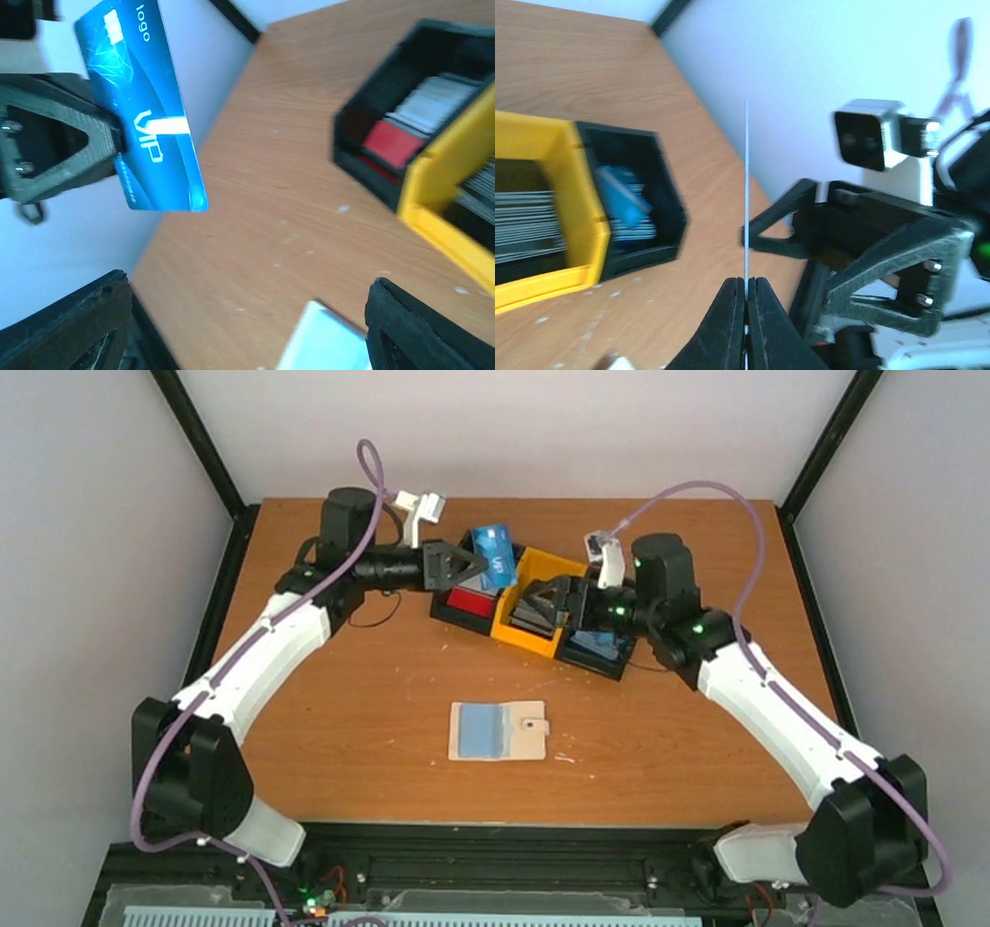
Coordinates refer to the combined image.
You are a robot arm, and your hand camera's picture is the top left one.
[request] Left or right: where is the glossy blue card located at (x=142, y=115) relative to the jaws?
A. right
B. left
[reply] B.
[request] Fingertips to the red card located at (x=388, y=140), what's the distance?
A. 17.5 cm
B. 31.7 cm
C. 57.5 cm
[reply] B.
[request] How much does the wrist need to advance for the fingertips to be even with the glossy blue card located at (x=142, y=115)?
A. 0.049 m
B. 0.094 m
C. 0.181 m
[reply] A.
